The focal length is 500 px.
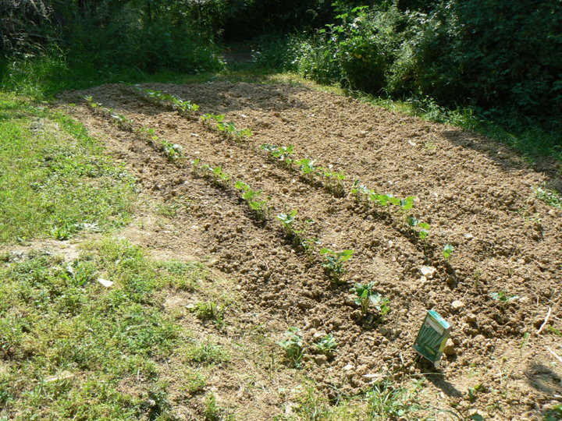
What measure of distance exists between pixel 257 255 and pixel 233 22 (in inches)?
427

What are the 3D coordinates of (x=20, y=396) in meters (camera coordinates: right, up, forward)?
(-1.36, -0.98, 2.64)

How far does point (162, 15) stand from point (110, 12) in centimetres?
111

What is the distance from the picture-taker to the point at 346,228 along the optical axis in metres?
4.39

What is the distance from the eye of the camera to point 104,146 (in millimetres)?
5832

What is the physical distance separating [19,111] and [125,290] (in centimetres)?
453

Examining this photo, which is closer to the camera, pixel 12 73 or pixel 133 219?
pixel 133 219

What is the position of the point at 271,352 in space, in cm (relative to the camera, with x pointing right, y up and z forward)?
(-6, -88, 312)

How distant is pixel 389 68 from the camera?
814 cm

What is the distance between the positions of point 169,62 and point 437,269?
7505mm

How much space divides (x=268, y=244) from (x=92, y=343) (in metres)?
1.62

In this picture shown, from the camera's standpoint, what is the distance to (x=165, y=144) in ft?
18.6

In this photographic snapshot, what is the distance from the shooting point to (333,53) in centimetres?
927

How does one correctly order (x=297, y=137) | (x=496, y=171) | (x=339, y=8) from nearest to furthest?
(x=496, y=171)
(x=297, y=137)
(x=339, y=8)

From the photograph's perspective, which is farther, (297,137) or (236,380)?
(297,137)

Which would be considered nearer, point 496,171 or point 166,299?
point 166,299

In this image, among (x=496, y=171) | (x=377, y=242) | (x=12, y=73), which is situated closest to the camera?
(x=377, y=242)

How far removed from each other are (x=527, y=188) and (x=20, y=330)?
4.55 meters

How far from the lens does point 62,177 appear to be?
501 cm

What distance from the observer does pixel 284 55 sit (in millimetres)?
10883

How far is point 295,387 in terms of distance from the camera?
2.90 m

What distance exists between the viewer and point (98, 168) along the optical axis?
5297 mm

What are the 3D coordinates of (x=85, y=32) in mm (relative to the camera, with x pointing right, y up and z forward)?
(-3788, 3455, 9750)
